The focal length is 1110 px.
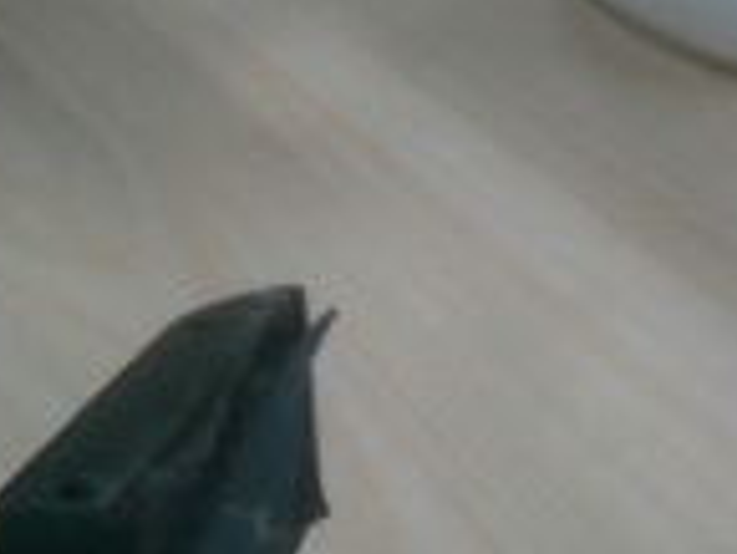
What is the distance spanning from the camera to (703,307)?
6.54 inches

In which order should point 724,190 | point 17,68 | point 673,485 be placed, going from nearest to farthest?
point 673,485, point 724,190, point 17,68

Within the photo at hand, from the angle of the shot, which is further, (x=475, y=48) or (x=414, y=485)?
(x=475, y=48)

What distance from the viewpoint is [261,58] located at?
0.742ft

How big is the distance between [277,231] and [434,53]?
4.9 cm

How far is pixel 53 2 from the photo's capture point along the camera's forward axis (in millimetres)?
253

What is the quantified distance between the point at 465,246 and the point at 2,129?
0.323 ft

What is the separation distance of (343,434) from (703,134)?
8.1 centimetres

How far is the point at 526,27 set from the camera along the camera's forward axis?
21.5 cm

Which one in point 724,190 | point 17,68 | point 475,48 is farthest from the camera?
point 17,68

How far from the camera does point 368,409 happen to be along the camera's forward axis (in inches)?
6.70

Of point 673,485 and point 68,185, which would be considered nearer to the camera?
point 673,485

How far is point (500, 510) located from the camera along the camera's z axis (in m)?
0.154

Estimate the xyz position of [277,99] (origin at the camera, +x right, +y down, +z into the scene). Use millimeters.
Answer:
(-16, -34, 218)

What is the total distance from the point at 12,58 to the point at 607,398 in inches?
5.85

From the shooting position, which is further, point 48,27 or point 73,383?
point 48,27

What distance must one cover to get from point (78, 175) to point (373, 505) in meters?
0.093

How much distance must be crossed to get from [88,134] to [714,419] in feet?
0.431

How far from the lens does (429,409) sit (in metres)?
0.167

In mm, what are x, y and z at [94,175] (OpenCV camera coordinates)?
(-48, -19, 216)

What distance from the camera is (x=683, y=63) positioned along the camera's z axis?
0.654 feet

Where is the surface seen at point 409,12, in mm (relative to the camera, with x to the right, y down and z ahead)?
(9, -53, 226)

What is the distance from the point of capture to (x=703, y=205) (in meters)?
0.178
